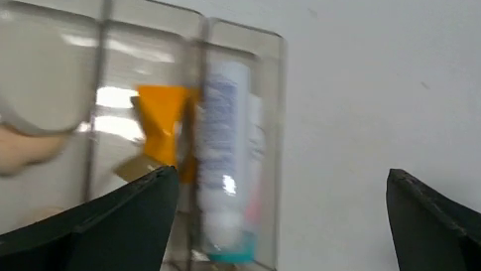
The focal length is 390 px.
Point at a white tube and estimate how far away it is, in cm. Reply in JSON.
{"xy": [223, 184], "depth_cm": 31.3}
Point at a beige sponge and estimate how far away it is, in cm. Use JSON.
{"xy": [9, 149], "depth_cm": 27.7}
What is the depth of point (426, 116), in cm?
56.0
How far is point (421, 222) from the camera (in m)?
0.107
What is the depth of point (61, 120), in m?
0.327
